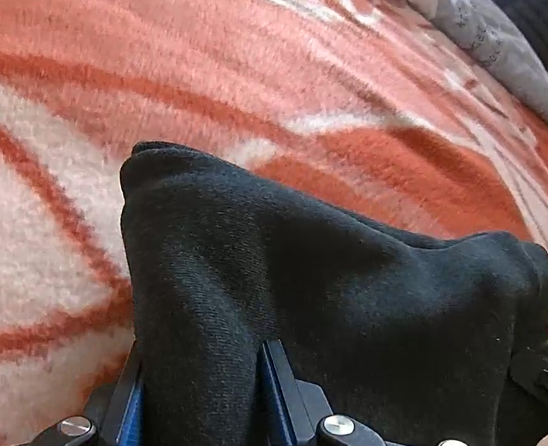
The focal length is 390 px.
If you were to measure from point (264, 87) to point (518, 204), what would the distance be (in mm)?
400

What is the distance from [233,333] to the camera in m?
0.109

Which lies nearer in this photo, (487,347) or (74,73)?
(487,347)

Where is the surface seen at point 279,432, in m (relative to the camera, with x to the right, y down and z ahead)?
(0.003, 0.048, 0.083)

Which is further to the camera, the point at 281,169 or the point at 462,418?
the point at 281,169

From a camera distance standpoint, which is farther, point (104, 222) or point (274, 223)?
point (104, 222)

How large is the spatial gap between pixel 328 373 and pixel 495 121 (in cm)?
68.6

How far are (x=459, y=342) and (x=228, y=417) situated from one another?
10.2 centimetres

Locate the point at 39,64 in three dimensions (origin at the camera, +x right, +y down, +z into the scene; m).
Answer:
(-0.156, -0.114, 0.222)

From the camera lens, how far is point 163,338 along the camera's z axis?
10.2 cm

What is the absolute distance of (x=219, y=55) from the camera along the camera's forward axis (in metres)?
0.317

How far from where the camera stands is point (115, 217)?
19.5 centimetres

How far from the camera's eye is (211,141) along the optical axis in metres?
0.254

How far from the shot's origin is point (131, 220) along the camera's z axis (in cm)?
12.4

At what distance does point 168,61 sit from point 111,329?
212mm

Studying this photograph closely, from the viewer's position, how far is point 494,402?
143 millimetres

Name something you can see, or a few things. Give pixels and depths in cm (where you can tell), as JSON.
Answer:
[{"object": "black pants", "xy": [316, 281], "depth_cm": 13.6}, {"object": "black bag", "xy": [546, 6]}]

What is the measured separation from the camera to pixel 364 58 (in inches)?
18.19
